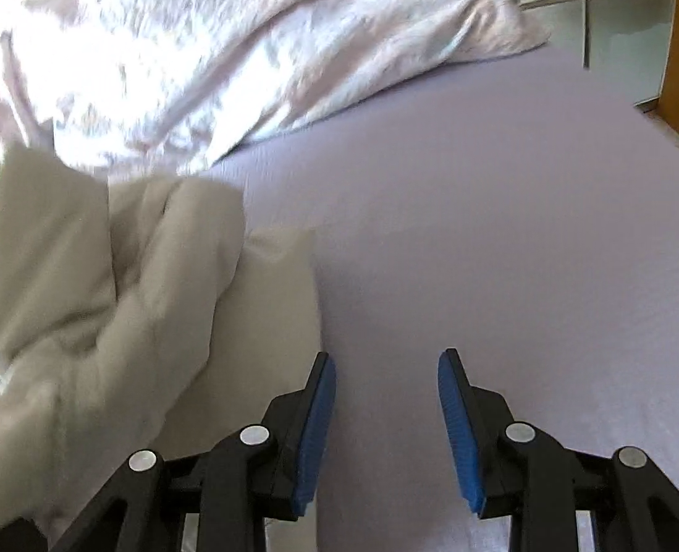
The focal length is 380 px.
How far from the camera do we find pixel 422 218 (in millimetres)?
251

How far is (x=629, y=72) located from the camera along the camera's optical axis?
86.1 centimetres

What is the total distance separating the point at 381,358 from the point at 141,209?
149mm

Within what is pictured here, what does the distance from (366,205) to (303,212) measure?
0.053 m

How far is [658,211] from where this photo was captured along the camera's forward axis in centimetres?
17.9

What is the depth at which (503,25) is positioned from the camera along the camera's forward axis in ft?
0.955

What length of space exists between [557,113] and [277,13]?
10.66 inches

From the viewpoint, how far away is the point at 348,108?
0.357m

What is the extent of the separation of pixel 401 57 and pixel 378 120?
0.068 m

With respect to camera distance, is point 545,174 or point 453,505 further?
point 545,174

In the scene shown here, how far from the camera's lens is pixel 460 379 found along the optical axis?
98 millimetres

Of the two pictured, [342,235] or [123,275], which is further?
[342,235]

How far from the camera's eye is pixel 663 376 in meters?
0.138

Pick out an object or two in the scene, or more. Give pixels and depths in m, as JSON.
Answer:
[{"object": "jacket", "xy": [98, 310], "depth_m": 0.107}, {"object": "bare sheet", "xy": [543, 248], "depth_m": 0.204}, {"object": "crumpled pink-and-white duvet", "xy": [240, 13], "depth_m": 0.283}]

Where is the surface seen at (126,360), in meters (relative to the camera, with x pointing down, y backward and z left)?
(0.025, -0.101, 0.065)

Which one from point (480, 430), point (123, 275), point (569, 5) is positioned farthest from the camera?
point (569, 5)

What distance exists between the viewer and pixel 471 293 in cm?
21.0

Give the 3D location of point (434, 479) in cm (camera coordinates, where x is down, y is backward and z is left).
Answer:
(10.5, -17.2, -4.6)
